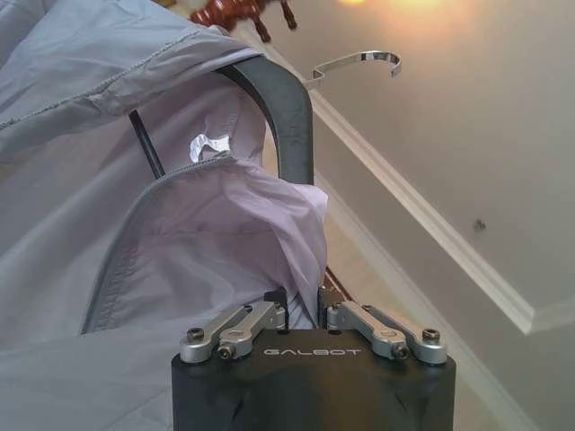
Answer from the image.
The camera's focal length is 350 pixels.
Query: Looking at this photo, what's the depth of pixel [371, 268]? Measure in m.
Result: Pixel [371, 268] has a depth from the camera of 3.57m.
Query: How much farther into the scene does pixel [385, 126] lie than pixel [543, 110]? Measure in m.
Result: The distance from the camera to pixel [385, 126] exceeds that to pixel [543, 110] by 1.10m.
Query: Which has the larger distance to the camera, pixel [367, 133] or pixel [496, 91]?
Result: Of the pair pixel [367, 133] and pixel [496, 91], the one farther out is pixel [367, 133].
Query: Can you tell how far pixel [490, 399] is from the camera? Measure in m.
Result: The estimated depth of pixel [490, 399] from the camera is 3.00m.
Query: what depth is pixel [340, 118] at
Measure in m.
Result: Seen from the camera, pixel [340, 118] lies at a depth of 3.16m.
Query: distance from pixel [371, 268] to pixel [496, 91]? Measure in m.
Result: The estimated distance from pixel [496, 91] to pixel [371, 268] is 2.20m.
